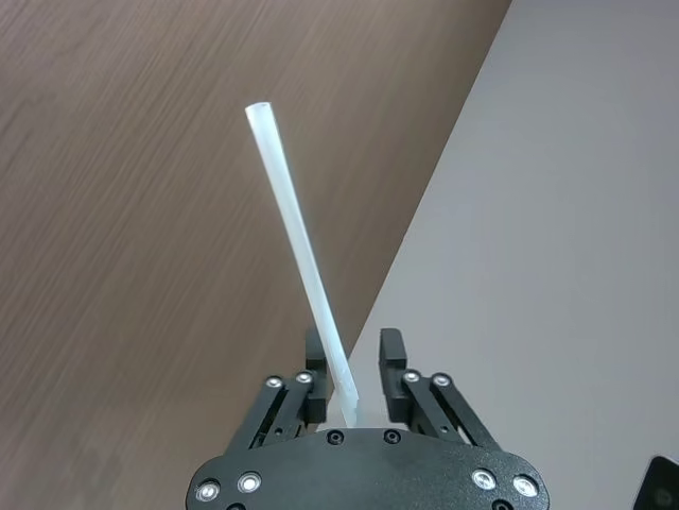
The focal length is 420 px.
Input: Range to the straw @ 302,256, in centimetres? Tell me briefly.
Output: From the lens, the straw @ 302,256 is about 15.1 centimetres away.
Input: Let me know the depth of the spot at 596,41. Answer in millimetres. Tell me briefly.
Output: The spot at 596,41 is at a depth of 813 millimetres.
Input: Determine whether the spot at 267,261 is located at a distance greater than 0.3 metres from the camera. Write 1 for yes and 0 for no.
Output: 1
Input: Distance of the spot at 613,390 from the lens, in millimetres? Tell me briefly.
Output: Measured from the camera, the spot at 613,390 is 632 millimetres away.
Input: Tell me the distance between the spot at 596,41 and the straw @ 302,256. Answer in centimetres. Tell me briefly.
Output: A straight line from the spot at 596,41 to the straw @ 302,256 would be 94.3 centimetres long.
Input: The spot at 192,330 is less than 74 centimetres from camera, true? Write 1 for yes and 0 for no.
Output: 1
